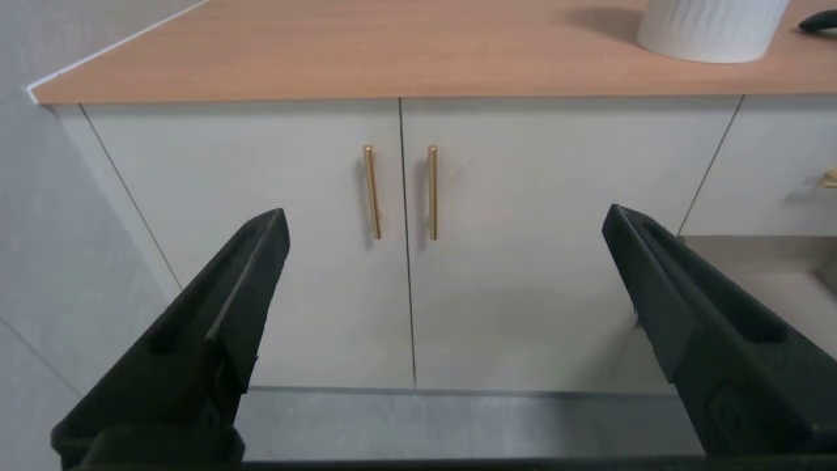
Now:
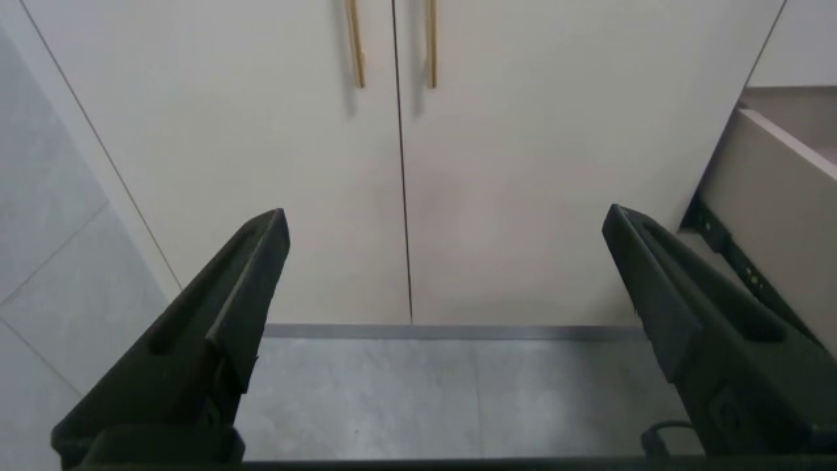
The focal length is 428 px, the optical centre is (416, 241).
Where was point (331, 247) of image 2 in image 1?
[349, 334]
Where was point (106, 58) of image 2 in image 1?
[176, 210]
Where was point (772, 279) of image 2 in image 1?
hidden
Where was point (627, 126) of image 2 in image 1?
[590, 259]
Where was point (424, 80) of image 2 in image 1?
[427, 230]
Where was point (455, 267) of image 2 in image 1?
[452, 349]
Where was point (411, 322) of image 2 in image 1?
[413, 385]
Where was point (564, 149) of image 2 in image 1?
[540, 273]
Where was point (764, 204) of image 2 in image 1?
hidden
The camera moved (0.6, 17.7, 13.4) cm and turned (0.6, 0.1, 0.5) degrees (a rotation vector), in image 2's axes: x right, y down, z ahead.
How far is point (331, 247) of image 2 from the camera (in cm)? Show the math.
In image 1: (349, 334)
Lens distortion: small
Without the rotation = (349, 334) rotated by (-0.6, -0.1, -0.5) degrees = (349, 339)
Parallax in y = 339 - 247 = 92 px
Pixels from centre = 339 - 241 = 98 px
Depth = (focal length * move down - pixels from centre * move ahead) / parallax = (428 * 17.7 - 98 * 13.4) / 92 = (7575.6 - 1313.2) / 92 = 6262.4 / 92 = 68.1 cm
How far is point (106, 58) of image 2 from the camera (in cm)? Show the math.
In image 1: (176, 210)
Lens distortion: small
Without the rotation = (176, 210) rotated by (-0.6, -0.1, -0.5) degrees = (175, 217)
Parallax in y = 217 - 58 = 159 px
Pixels from centre = 217 - 241 = -24 px
Depth = (focal length * move down - pixels from centre * move ahead) / parallax = (428 * 17.7 - (-24) * 13.4) / 159 = (7575.6 - (-321.6)) / 159 = 7897.2 / 159 = 49.7 cm
